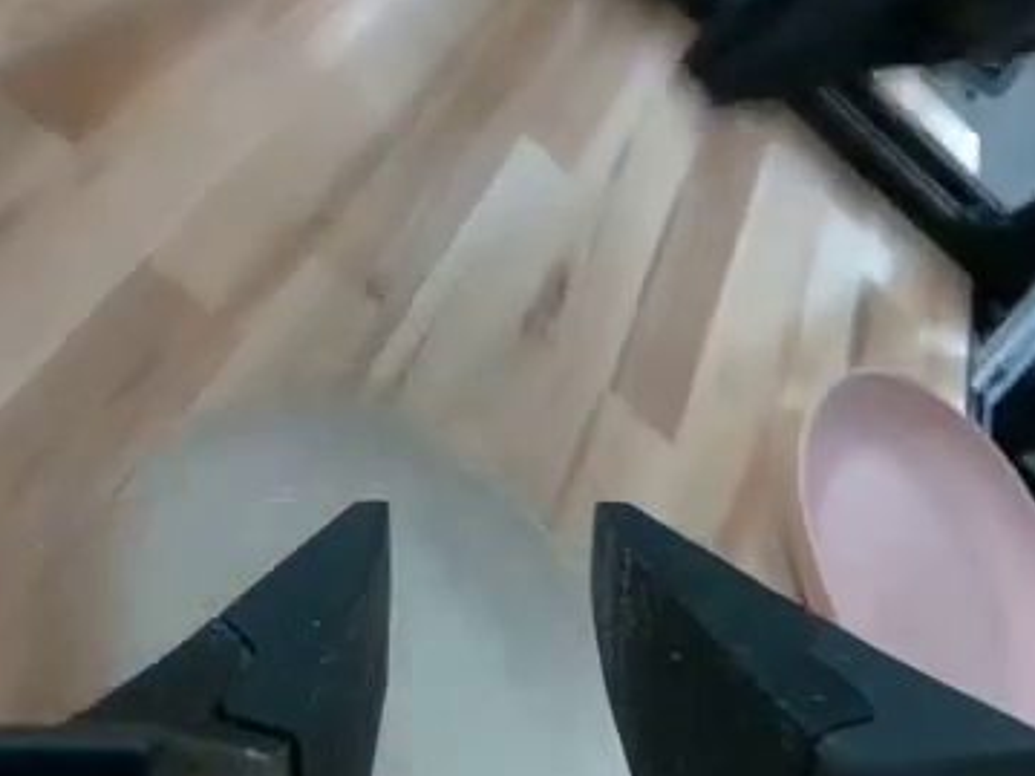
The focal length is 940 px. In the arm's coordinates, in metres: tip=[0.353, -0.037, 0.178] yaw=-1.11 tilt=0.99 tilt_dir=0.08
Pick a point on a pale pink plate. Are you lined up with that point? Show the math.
Pale pink plate: pixel (935, 575)
Where the gripper would land, going straight down: (112, 771)
Offset right in the picture ≈ 0.382 m
Offset up in the picture ≈ 0.115 m
Picture right, in the arm's axes = (cos(yaw), sin(yaw)) = (cos(-1.11), sin(-1.11)) = (0.445, -0.896)
Picture up, in the arm's axes = (-sin(yaw), cos(yaw)) = (0.896, 0.445)
Move = offset right × picture right + offset up × picture up = 0.382 × (0.445, -0.896) + 0.115 × (0.896, 0.445) = (0.273, -0.291) m
Goal = tip + move = (0.353, -0.037) + (0.273, -0.291) = (0.626, -0.328) m
Length of the move = √(0.273² + (-0.291)²) = 0.399 m
Lined up (within 0.02 m)? 0.399 ≥ 0.02, so no
